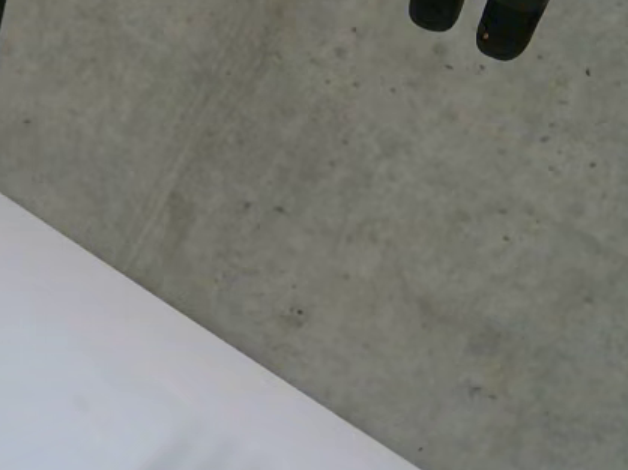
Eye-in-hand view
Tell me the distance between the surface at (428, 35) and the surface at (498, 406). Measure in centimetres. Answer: 39.7 centimetres
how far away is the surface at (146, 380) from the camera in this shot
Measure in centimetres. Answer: 53.2 centimetres
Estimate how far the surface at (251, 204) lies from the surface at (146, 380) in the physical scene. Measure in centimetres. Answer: 23.6 centimetres
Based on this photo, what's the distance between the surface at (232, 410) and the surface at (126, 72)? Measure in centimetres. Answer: 41.0 centimetres
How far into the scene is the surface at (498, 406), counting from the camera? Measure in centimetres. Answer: 65.5 centimetres
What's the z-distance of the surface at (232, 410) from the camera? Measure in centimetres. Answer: 56.4 centimetres
